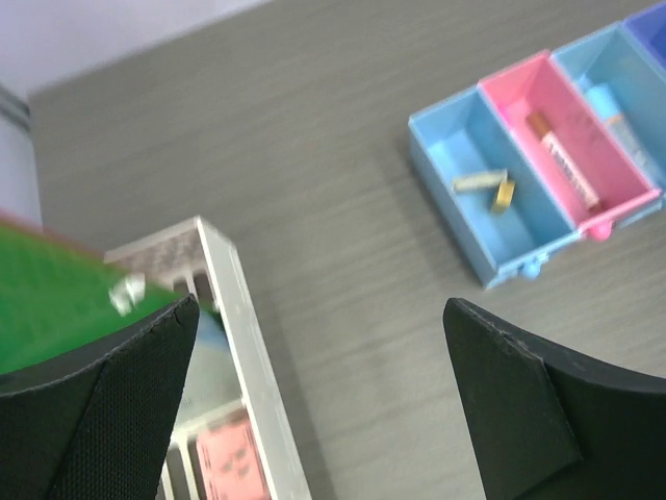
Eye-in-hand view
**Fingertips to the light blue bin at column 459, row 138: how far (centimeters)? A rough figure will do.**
My estimate: 36 centimeters.

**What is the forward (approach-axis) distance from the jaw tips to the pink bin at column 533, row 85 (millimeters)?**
314 millimeters more.

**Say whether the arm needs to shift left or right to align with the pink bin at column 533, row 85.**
I'd say right.

